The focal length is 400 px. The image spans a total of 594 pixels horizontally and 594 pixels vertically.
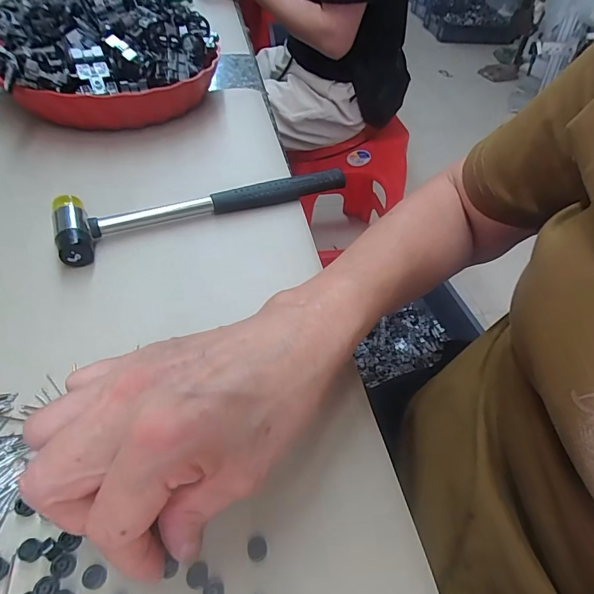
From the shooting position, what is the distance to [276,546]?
0.630ft

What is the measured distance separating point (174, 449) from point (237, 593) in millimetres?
91

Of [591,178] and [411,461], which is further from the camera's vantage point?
[411,461]

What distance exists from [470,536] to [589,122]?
0.695ft

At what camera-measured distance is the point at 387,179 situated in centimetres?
107.5

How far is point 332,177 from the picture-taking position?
38.1 centimetres

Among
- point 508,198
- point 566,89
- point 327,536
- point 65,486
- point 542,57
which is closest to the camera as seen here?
point 65,486

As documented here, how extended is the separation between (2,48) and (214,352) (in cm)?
46.6

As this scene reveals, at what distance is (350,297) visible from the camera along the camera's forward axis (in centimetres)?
20.6

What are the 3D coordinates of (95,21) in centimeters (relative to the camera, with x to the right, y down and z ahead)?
(-20.2, -27.6, 40.5)

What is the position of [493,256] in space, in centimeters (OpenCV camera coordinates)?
(16.5, -3.4, 33.9)

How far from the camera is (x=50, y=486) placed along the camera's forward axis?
145 millimetres

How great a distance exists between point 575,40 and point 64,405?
289.5 cm

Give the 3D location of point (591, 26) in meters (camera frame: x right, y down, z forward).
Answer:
(1.490, -1.370, 2.050)

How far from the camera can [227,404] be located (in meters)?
0.15

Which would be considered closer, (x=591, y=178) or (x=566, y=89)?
(x=591, y=178)

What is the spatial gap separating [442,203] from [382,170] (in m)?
0.79

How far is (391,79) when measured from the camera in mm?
873

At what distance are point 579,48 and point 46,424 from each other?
291.1 cm

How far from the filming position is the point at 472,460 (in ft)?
0.80

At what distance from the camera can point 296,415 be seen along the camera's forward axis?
0.551ft

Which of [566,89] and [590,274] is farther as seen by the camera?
[566,89]

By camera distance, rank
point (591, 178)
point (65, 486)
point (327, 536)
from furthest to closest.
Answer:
point (327, 536)
point (591, 178)
point (65, 486)
